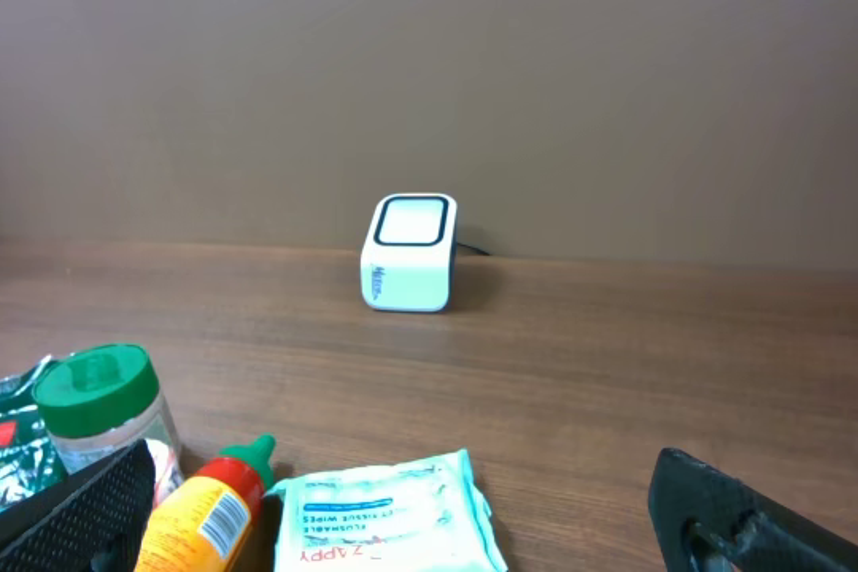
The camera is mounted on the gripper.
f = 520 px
1. For the packet located at (394, 517), the stationary target, which direction must the green ribbed cap located at (97, 390) be moved horizontally in the image?
Right
2. To get the green ribbed cap located at (97, 390) onto the packet located at (394, 517), is the required image direction down or up?
Down
